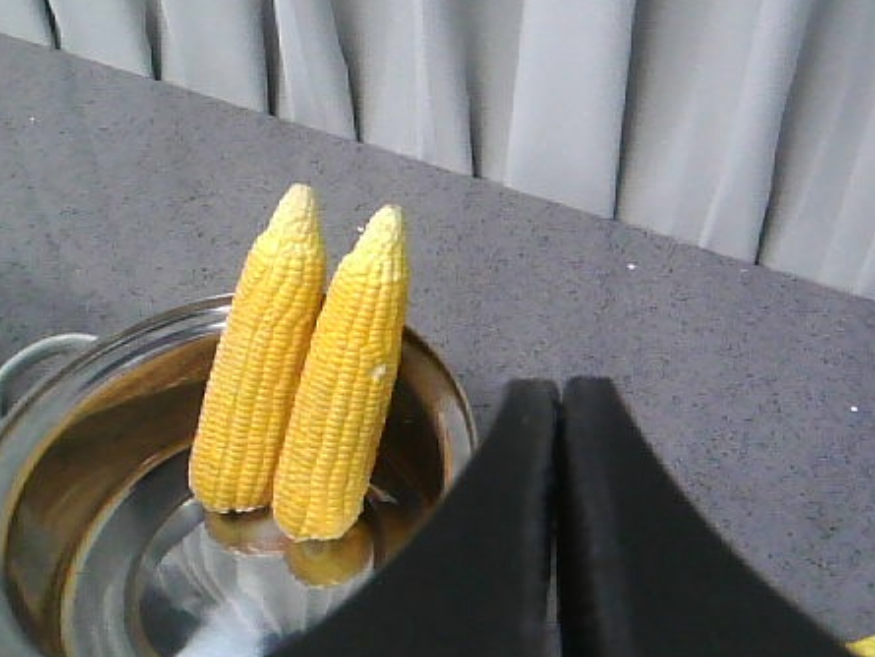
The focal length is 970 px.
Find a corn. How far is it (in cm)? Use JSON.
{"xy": [276, 305], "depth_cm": 49.5}
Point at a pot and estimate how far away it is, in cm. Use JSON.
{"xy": [115, 597], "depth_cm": 47.1}
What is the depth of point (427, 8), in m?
0.745
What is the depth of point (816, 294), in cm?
77.5
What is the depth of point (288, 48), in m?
0.842
